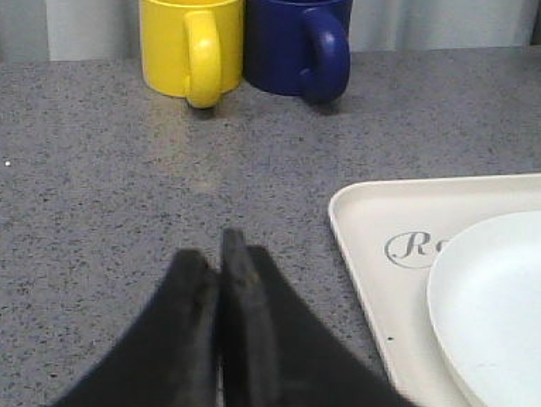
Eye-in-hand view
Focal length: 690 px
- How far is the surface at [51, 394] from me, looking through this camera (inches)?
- That's 12.5 inches.
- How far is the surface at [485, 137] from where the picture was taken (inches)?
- The depth is 20.9 inches.
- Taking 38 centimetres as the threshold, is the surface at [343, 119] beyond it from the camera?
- yes
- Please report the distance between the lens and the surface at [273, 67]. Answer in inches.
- The camera is 22.3 inches from the surface at [273, 67].
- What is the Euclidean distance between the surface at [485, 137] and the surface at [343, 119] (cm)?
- ~10.4 centimetres
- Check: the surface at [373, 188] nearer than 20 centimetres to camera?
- no
